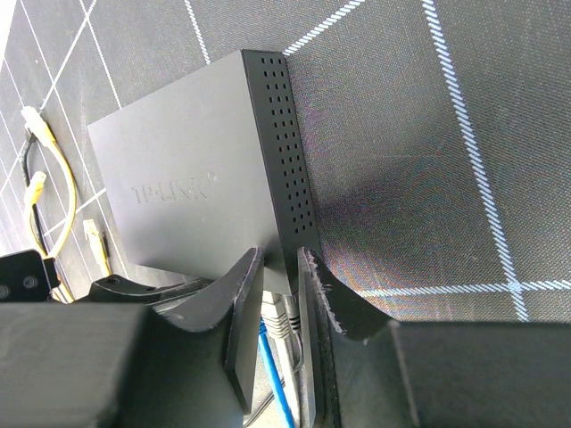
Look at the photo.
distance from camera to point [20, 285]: 21.9 centimetres
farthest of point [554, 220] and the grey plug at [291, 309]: the grey plug at [291, 309]
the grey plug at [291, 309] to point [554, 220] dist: 11.2 centimetres
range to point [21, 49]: 34.0 centimetres
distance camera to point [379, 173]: 13.3 centimetres
